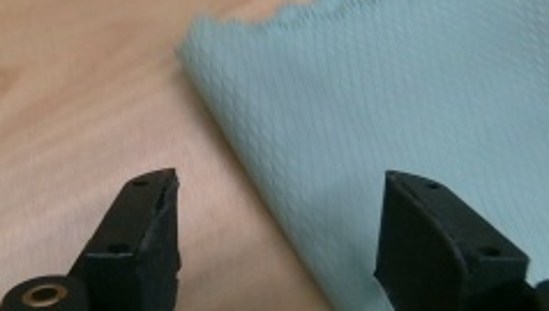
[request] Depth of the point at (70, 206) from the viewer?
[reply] 11.8 centimeters.
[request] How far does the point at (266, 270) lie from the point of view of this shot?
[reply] 12.0 centimeters.
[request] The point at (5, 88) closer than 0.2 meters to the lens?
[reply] Yes.
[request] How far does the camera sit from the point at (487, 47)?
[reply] 16.4 centimeters.
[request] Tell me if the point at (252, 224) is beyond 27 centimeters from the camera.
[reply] No.
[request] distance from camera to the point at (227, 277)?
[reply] 11.7 centimeters.
